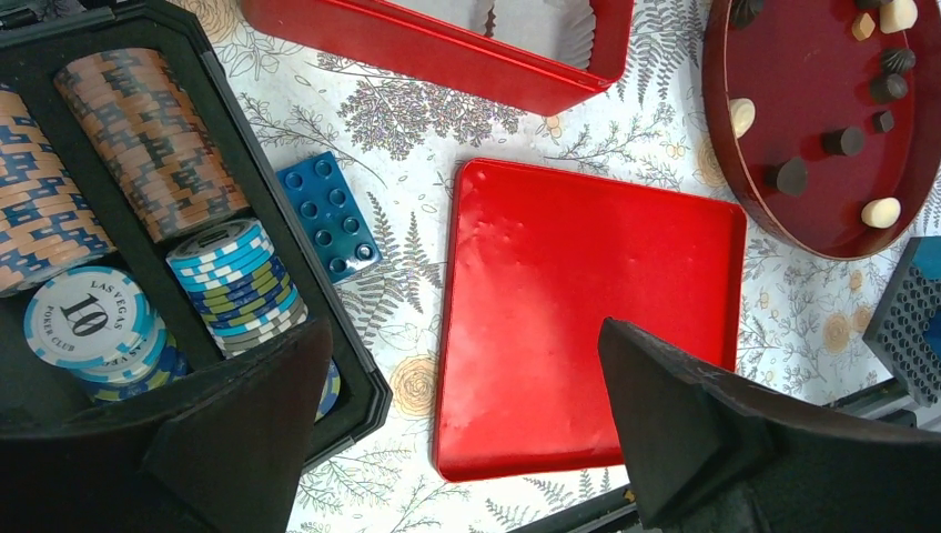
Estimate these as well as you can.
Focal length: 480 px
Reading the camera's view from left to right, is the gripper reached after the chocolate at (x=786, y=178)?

No.

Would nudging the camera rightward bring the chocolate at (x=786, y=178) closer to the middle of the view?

Yes.

